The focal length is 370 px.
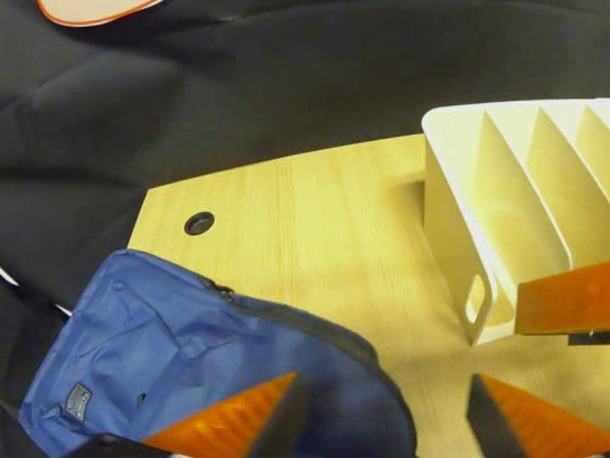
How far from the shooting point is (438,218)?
419mm

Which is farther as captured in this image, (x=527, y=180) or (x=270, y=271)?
(x=270, y=271)

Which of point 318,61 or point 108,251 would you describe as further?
point 108,251

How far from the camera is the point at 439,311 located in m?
0.419

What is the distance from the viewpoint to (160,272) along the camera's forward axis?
1.338 feet

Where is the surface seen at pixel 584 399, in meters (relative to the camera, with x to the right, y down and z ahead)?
(0.315, 0.233, 0.278)

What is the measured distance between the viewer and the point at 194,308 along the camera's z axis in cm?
37.5

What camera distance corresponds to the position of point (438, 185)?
389 mm

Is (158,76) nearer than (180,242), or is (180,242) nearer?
(158,76)

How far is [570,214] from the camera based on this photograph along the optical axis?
1.250ft

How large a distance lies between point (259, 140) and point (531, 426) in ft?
2.077

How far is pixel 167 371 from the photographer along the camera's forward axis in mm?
323

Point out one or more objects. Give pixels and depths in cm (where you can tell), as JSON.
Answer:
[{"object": "bookshelf", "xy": [547, 196]}, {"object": "blue schoolbag", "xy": [190, 386], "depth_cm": 29.2}]

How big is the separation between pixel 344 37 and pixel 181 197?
1.483 feet

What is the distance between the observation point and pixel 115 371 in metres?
0.321

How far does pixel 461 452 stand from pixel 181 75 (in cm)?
68.5

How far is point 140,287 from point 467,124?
465 millimetres

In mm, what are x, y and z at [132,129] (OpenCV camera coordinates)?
(-318, -199, 571)
